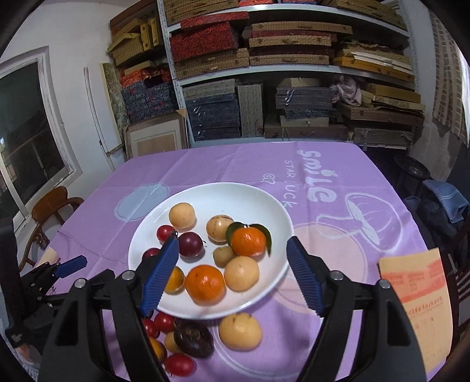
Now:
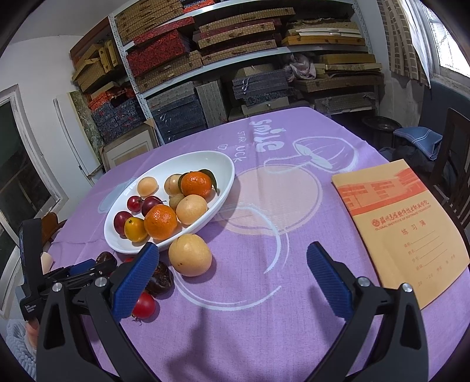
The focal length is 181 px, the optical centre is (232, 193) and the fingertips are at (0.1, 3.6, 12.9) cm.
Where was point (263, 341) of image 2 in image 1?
out of view
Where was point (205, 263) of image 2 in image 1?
[255, 342]
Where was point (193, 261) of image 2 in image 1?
[245, 342]
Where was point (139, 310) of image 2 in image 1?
[175, 370]
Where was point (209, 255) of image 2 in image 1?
[260, 335]
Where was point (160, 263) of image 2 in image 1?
[200, 327]
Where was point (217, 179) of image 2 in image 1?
[272, 240]
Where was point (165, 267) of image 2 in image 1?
[205, 329]
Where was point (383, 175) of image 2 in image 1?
[419, 265]
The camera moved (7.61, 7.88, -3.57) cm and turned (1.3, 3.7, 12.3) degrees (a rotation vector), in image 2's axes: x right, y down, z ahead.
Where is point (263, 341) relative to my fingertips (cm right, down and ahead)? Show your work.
Match in image 1: out of view, so can't triangulate
Estimated depth ≈ 11.3 cm
Right of the camera ≈ 2.7 cm
Down from the camera ≈ 12.6 cm
From the fingertips = (right, down, depth) - fingertips = (2.7, 12.6, 11.3) - (0.1, 3.6, 12.9) = (2.6, 9.0, -1.6) cm
If I closed now, would that point be between the fingertips? no
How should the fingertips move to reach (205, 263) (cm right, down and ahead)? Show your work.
Match in image 1: (255, 342)
Lens distortion: too large to triangulate
Estimated depth ≈ 17.1 cm
Right of the camera ≈ -2.7 cm
Down from the camera ≈ 7.1 cm
From the fingertips = (right, down, depth) - fingertips = (-2.7, 7.1, 17.1) - (0.1, 3.6, 12.9) = (-2.8, 3.5, 4.2) cm
If I closed now, would that point be between the fingertips? no
